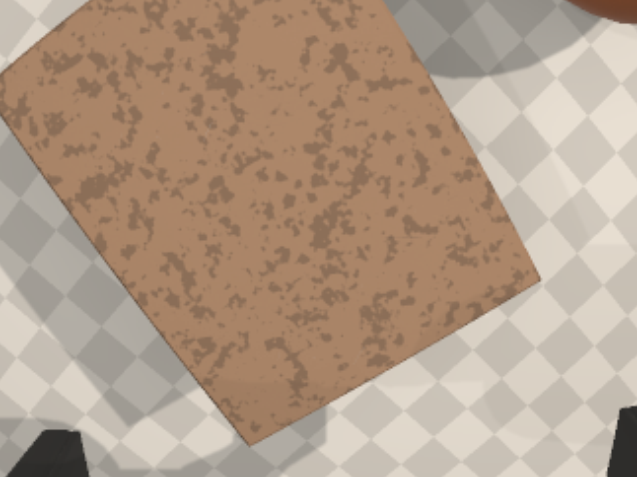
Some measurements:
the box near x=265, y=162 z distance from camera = 12.5 cm
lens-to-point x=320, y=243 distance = 13.0 cm
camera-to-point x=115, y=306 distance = 18.6 cm
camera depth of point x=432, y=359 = 19.3 cm
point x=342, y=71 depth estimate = 12.1 cm
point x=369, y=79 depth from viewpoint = 12.2 cm
